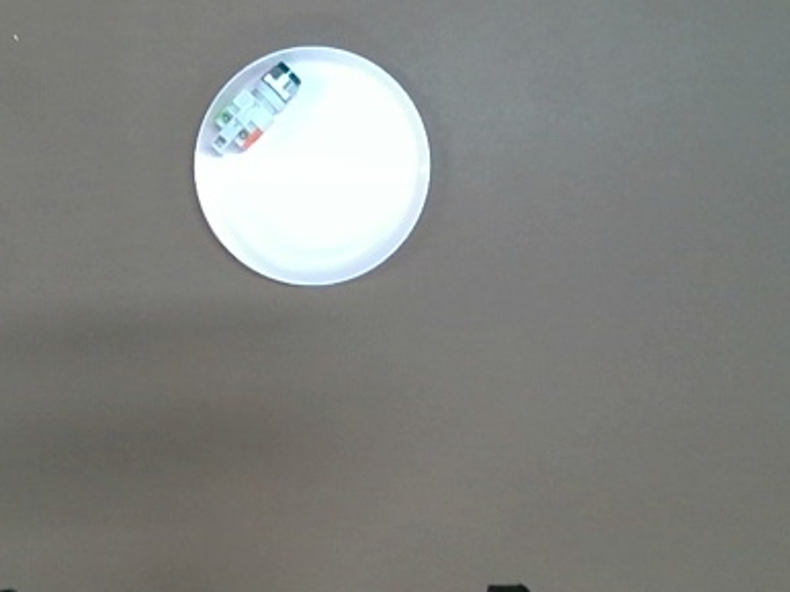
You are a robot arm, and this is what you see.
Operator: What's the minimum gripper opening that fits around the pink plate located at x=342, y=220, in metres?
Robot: Looks like 0.187 metres.
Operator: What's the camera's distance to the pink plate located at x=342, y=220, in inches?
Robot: 25.2 inches.
